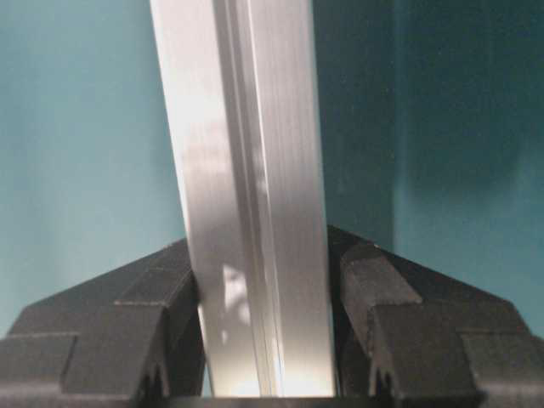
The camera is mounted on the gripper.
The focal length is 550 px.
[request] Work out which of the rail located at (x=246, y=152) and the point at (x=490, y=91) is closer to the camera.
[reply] The rail located at (x=246, y=152) sits closer.
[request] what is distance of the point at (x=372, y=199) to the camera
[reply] 7 inches, roughly.
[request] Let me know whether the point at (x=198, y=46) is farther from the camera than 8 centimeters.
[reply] yep
